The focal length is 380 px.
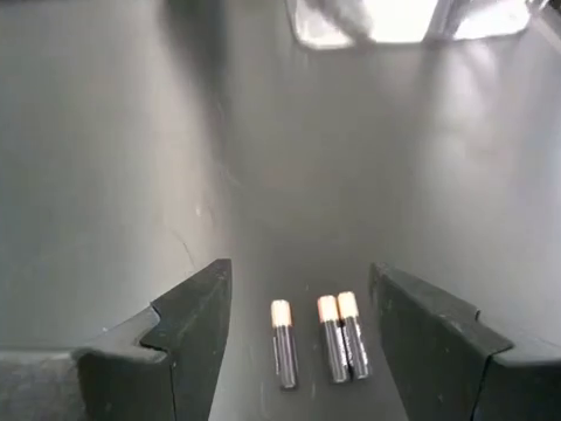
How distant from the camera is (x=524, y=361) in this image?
56 millimetres

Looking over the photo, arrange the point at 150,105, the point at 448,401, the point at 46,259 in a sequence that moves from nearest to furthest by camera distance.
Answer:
1. the point at 448,401
2. the point at 46,259
3. the point at 150,105

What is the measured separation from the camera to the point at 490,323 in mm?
70

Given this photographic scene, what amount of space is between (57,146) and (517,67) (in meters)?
0.423

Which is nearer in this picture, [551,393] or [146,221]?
[551,393]

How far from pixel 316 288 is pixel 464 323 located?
0.545 feet

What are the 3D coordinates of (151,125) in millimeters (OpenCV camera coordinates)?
(-109, -71, 315)

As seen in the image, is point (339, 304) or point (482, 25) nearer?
point (339, 304)

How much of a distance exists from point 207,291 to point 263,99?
0.279m

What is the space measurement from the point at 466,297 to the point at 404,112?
0.549 feet

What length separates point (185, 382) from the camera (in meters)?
0.064

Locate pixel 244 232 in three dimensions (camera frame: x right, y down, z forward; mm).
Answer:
(-25, 15, 256)

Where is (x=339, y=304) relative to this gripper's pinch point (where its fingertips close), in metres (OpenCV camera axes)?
(0.028, 0.034, 0.110)

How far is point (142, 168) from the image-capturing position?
288mm

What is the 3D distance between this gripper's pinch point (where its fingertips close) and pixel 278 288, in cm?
12.7

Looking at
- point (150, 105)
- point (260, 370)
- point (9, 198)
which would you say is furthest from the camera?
point (150, 105)

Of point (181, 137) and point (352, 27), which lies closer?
point (181, 137)

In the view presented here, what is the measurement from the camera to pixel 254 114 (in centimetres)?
32.3

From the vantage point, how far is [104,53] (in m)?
0.374

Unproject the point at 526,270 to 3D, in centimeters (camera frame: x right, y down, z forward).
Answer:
(15.4, 3.8, 24.0)

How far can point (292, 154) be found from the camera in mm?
297

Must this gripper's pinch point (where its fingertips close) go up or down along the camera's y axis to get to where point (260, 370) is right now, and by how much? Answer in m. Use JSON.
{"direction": "down", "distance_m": 0.067}

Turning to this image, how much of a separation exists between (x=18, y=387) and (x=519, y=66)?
45.0 cm

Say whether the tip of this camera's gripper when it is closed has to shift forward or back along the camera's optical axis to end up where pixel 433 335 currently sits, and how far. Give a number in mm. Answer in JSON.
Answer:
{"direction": "back", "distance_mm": 36}

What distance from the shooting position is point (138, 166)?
11.35 inches

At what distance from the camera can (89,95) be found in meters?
0.338

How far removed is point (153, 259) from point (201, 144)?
0.344ft
